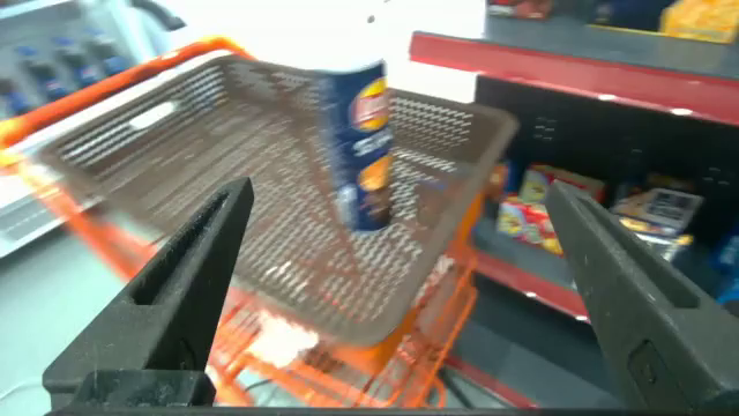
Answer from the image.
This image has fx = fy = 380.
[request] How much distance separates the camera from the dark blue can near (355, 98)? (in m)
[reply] roughly 0.315 meters
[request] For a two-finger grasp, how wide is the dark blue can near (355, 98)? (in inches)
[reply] roughly 2.2 inches
